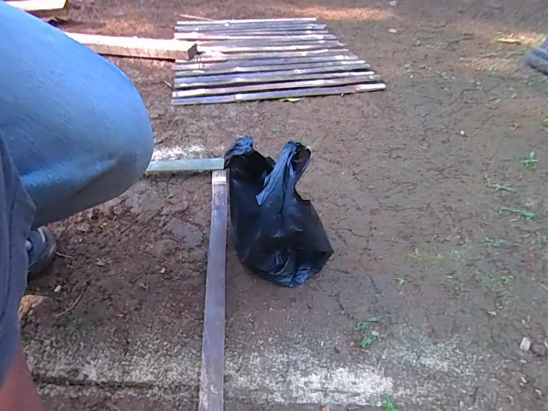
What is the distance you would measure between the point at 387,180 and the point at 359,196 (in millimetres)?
92

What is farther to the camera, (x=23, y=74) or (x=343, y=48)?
(x=343, y=48)

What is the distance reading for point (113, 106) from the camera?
28.8 centimetres

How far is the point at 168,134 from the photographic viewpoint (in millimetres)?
786

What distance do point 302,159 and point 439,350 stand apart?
31.7cm

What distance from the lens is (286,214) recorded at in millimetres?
375

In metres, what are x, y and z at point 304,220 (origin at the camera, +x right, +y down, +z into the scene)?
(0.036, 0.018, 0.374)

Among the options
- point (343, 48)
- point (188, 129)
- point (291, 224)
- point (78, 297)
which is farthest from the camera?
point (343, 48)

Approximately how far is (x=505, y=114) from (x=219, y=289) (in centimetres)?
95.5

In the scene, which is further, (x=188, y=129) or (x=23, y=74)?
(x=188, y=129)

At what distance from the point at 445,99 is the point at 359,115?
0.998 ft

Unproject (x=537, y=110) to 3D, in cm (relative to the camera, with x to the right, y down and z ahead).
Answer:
(78.7, -28.3, 93.9)

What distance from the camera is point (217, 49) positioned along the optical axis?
46.93 inches

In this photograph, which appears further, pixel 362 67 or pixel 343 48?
pixel 343 48

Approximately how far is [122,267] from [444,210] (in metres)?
0.60

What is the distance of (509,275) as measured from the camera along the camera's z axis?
1.688 feet

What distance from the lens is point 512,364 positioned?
1.369 feet

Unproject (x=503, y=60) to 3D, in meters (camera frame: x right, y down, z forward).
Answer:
(0.890, -0.561, 1.218)

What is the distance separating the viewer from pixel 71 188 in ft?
0.94

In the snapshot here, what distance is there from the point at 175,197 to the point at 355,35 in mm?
1199

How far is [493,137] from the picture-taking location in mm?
819

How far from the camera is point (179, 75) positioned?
1032 millimetres

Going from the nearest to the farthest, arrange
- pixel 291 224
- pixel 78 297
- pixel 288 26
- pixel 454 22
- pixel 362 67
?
pixel 291 224 → pixel 78 297 → pixel 362 67 → pixel 288 26 → pixel 454 22
